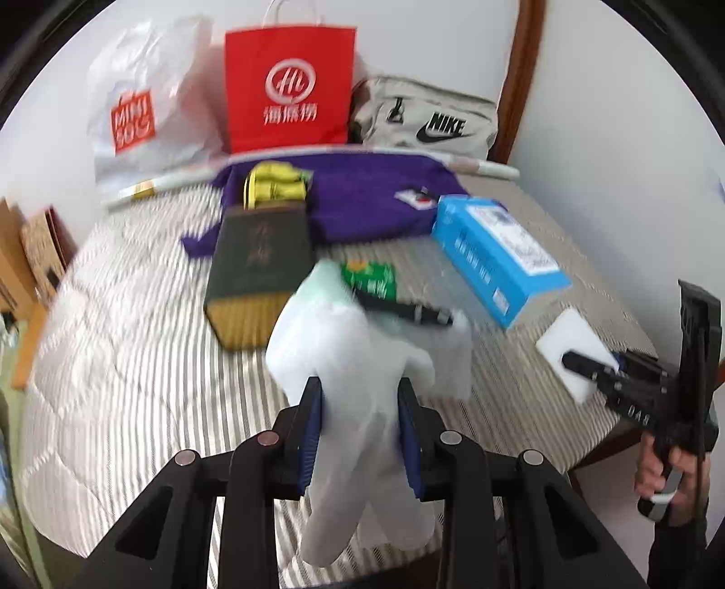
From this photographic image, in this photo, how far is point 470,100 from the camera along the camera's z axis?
449mm

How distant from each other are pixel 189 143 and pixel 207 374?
1.297 feet

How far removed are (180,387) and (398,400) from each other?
176 mm

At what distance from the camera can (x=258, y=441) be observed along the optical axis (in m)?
0.071

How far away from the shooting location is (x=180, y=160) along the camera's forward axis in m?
0.339

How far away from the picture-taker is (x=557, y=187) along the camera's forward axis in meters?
0.540

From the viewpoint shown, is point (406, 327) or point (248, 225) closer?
point (248, 225)

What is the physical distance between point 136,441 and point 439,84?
727 millimetres

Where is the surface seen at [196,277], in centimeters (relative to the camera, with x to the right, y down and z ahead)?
(-16.7, -3.8, 25.2)

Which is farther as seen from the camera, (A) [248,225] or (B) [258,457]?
(A) [248,225]

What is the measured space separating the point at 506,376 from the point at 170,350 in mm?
295

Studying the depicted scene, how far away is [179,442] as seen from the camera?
15.4cm

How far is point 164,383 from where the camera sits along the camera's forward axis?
0.587ft

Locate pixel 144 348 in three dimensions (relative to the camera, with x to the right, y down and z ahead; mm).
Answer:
(-192, 30, 194)

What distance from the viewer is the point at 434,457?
6.9 cm

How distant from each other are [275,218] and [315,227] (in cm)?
6.1

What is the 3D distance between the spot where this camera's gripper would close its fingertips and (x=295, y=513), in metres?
0.098

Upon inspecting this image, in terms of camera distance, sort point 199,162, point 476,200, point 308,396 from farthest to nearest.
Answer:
point 199,162
point 476,200
point 308,396

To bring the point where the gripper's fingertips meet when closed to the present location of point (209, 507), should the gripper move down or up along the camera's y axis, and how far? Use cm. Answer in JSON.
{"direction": "down", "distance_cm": 1.9}

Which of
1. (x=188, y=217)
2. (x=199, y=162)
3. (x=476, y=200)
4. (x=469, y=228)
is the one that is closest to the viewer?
(x=469, y=228)

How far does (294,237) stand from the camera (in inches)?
8.04

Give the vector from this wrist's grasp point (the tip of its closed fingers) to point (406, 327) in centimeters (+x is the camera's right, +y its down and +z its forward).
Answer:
(4.2, -2.4, 10.6)

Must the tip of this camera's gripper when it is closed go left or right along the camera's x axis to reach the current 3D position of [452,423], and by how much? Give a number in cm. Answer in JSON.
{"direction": "right", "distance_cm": 7.1}

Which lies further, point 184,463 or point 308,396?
point 308,396

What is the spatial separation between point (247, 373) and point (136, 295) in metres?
0.170

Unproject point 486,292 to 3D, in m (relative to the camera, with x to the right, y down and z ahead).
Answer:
(0.128, -0.023, 0.258)

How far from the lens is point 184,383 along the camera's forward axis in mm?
182
